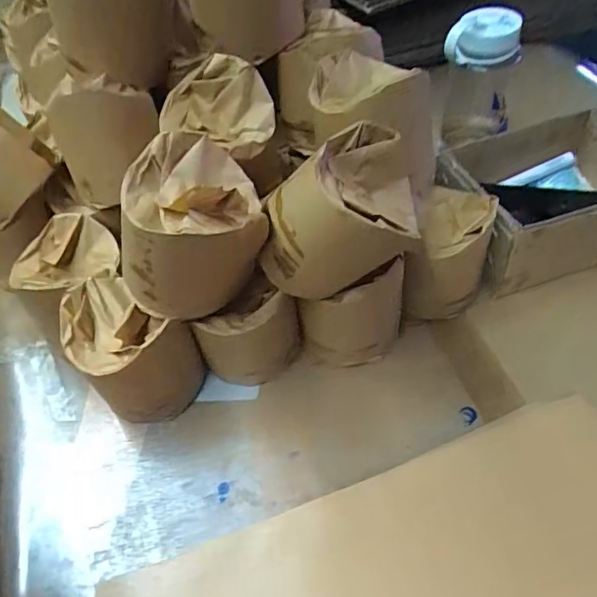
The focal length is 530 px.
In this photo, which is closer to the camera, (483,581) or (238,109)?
(483,581)

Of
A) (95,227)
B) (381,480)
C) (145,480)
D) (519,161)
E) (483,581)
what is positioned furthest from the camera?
(519,161)

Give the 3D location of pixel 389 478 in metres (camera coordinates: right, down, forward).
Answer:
(0.074, 0.145, 0.431)

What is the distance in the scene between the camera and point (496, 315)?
590 mm

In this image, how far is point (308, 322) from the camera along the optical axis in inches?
19.07

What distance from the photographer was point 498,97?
68.3 centimetres

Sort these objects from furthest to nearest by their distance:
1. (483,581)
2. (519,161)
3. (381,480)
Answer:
(519,161)
(381,480)
(483,581)

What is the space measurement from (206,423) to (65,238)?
0.239 metres

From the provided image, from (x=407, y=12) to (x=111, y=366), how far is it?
60.3cm

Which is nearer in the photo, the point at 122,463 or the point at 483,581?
the point at 483,581

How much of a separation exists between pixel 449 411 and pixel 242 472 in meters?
0.198

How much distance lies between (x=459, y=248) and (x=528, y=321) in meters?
0.157

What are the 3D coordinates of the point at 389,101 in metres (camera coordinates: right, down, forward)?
(0.075, -0.163, 0.440)

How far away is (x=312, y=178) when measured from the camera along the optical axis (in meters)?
0.391

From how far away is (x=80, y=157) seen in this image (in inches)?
23.28

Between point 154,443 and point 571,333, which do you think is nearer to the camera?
point 154,443

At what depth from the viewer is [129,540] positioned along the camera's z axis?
1.460 feet

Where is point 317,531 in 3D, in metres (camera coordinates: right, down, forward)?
(0.015, 0.179, 0.411)

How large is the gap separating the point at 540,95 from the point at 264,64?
1.958 feet

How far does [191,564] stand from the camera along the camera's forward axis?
0.406 m

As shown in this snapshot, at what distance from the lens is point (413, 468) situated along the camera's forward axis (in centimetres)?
43.6

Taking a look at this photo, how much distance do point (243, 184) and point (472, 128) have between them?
1.307 feet

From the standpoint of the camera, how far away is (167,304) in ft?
1.421
